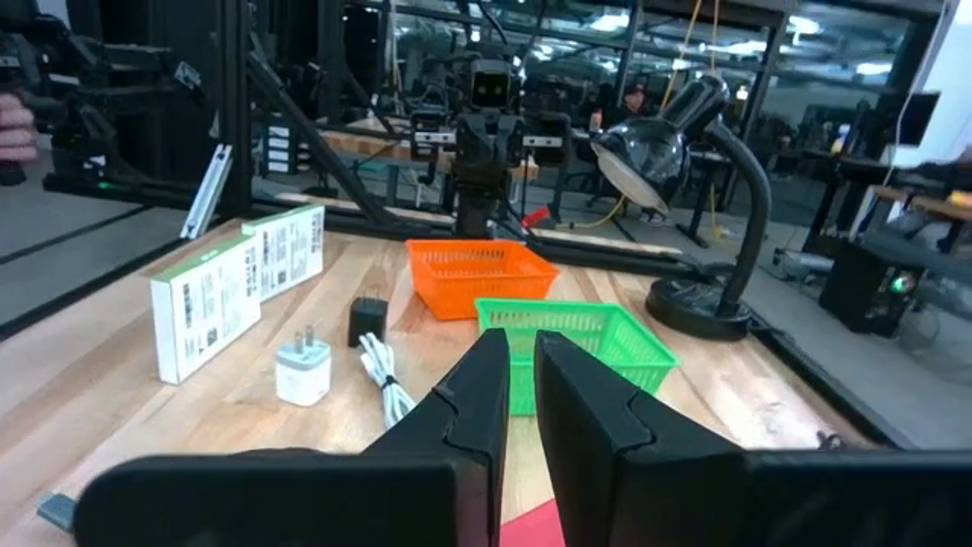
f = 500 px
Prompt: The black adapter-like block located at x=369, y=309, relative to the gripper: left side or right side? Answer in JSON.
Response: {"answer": "left"}

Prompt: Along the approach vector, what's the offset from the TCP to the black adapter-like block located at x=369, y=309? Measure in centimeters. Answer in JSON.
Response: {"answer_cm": 31.6}

